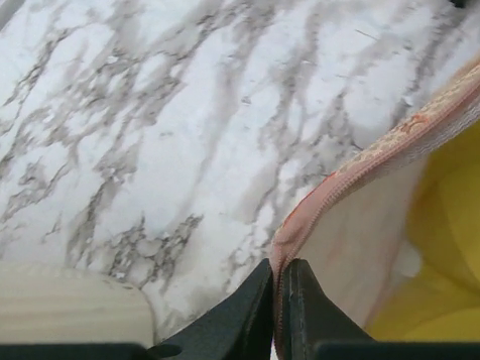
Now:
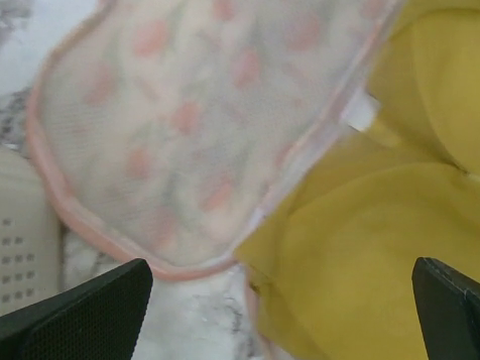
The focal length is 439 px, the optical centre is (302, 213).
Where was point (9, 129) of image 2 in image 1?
[119, 261]
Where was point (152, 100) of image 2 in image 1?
[224, 233]
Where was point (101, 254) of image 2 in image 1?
out of view
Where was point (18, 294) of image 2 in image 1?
out of view
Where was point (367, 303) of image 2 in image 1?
out of view
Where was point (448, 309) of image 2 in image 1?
on the gripper
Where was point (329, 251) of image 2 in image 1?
out of view
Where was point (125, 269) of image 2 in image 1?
on the gripper
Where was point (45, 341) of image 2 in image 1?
on the gripper
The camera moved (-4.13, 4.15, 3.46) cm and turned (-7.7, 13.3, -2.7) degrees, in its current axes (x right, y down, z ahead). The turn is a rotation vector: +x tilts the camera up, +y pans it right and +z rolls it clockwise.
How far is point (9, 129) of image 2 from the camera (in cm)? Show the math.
Match in image 1: (119, 261)
Lens distortion: small
Corrected for the turn = (119, 261) rotated by (7.7, -13.3, 2.7) degrees = (-16, 192)
Disparity in y = 192 - 129 = 63 px
Pixels from centre = 192 - 213 = -21 px
Depth = (focal length * move down - pixels from centre * move ahead) / disparity = (439 * 4.15 - (-21) * 3.46) / 63 = (1821.85 - (-72.66)) / 63 = 1894.51 / 63 = 30.1 cm
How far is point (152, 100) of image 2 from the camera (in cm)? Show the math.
Match in image 1: (224, 233)
Lens distortion: small
Corrected for the turn = (224, 233) rotated by (7.7, -13.3, 2.7) degrees = (112, 166)
Disparity in y = 166 - 100 = 66 px
Pixels from centre = 166 - 213 = -47 px
Depth = (focal length * move down - pixels from centre * move ahead) / disparity = (439 * 4.15 - (-47) * 3.46) / 66 = (1821.85 - (-162.62)) / 66 = 1984.47 / 66 = 30.1 cm
